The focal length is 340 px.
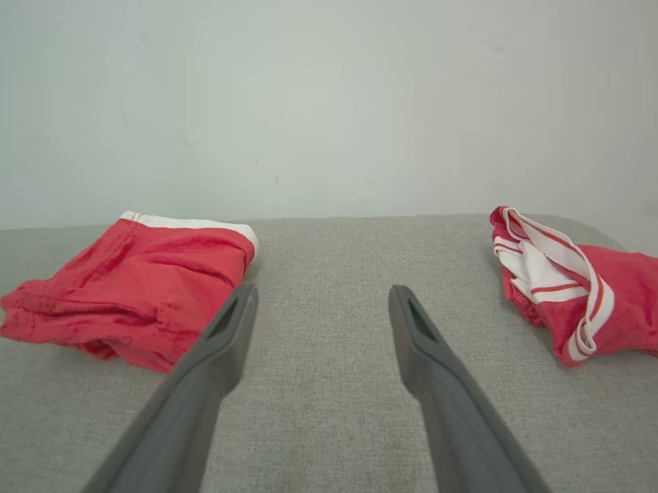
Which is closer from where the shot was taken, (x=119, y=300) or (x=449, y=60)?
(x=119, y=300)

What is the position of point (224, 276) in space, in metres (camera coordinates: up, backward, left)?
(-0.023, -0.259, 0.080)

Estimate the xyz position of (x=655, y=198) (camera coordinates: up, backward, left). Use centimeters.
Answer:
(8.9, -60.3, -59.9)

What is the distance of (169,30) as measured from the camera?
527mm

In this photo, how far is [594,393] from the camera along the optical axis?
0.668ft

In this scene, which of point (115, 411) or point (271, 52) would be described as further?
point (271, 52)

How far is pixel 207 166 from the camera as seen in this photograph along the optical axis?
634 millimetres

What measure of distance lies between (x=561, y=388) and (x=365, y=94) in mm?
492

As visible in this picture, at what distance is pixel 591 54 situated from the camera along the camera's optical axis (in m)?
0.501

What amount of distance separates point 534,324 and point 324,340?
0.515 feet

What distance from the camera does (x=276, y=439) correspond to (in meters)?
0.186

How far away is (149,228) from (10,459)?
7.50 inches

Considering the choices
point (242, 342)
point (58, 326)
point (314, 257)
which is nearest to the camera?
point (242, 342)

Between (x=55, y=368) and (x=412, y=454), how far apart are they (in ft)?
0.792

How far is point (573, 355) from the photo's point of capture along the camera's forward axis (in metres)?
0.207

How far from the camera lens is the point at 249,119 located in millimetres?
588

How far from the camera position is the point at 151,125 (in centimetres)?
60.2

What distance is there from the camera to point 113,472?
52mm

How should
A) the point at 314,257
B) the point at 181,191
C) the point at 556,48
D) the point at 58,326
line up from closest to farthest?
the point at 58,326 < the point at 314,257 < the point at 556,48 < the point at 181,191

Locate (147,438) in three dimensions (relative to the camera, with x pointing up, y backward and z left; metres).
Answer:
(-0.033, -0.058, 0.032)

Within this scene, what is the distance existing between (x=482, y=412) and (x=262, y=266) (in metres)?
0.280

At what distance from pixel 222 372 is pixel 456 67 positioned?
0.589 m
